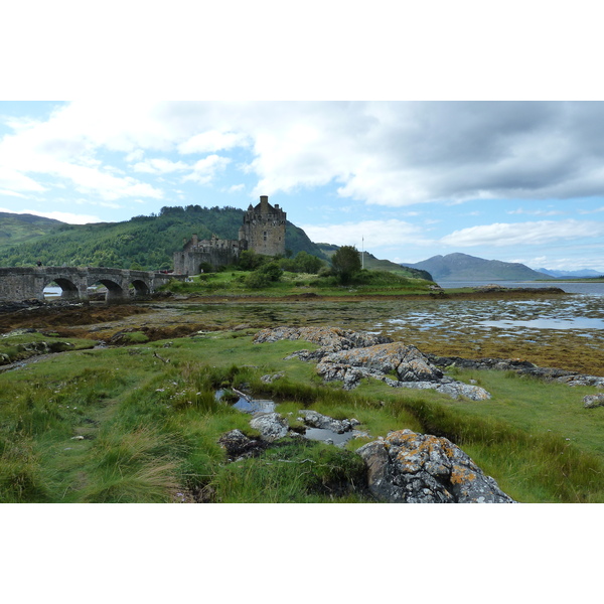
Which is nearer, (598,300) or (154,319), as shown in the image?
(154,319)

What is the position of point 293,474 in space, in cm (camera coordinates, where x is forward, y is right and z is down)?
(527, -14, 273)

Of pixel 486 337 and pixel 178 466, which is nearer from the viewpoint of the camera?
pixel 178 466

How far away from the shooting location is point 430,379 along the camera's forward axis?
11.0 metres

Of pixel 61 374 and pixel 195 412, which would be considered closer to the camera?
pixel 195 412

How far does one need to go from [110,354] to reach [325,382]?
10.5 m

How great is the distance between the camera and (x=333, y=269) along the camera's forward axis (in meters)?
79.1

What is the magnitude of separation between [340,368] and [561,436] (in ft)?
19.6

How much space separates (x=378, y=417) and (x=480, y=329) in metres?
20.7

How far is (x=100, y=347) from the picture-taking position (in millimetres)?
18406

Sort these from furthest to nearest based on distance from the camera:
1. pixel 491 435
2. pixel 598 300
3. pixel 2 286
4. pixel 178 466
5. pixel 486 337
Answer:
pixel 598 300
pixel 2 286
pixel 486 337
pixel 491 435
pixel 178 466

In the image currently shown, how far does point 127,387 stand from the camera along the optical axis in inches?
407

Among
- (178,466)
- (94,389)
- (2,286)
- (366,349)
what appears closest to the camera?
(178,466)

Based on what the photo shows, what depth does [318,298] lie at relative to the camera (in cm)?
6125

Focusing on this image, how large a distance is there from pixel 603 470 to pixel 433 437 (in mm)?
2800

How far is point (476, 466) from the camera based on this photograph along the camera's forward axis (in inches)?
208

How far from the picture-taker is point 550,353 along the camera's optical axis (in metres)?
16.4

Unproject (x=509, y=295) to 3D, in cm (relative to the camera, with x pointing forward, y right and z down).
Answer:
(6719, 4193, -132)

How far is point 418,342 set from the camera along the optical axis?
19.8m

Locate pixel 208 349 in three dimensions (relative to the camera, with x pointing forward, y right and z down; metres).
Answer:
(16.66, -4.66, 2.39)

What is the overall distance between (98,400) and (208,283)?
64.5 m

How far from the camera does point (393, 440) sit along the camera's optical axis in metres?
5.84

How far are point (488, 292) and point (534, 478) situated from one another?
75033mm
